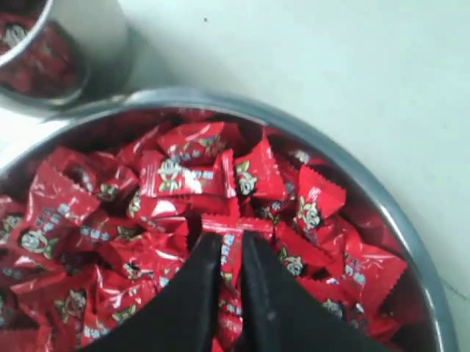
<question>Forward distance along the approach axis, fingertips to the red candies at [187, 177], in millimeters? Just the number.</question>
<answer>45</answer>
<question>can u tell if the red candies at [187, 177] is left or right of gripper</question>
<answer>left</answer>
